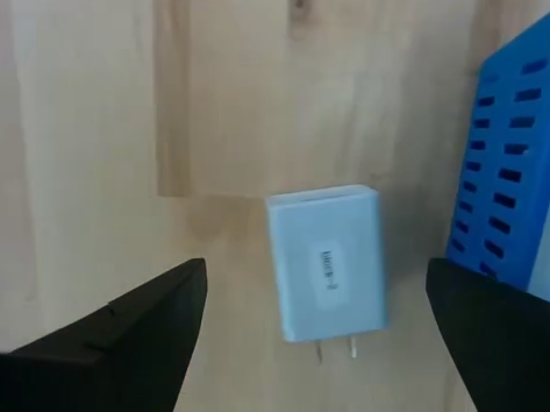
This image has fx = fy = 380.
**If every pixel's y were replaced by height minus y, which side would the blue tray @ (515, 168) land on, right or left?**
right

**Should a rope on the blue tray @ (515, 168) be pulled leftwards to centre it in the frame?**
yes

